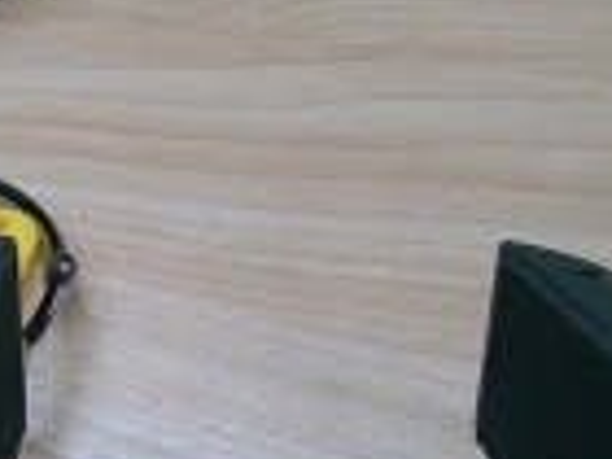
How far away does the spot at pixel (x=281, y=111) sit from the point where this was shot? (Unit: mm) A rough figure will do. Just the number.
213
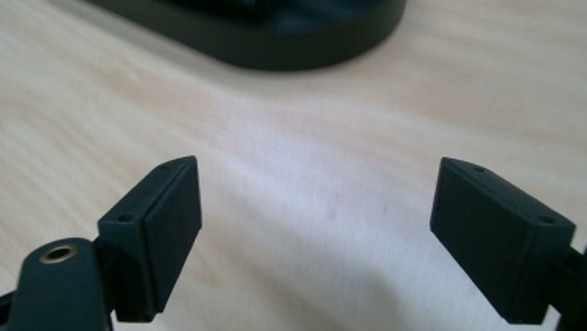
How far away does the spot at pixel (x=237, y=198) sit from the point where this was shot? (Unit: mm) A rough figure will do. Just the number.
149
